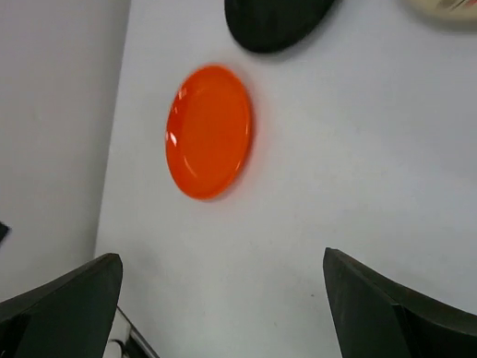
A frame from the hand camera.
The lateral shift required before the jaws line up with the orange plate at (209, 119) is 2.3 cm left.
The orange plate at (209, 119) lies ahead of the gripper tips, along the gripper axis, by 27.4 cm.
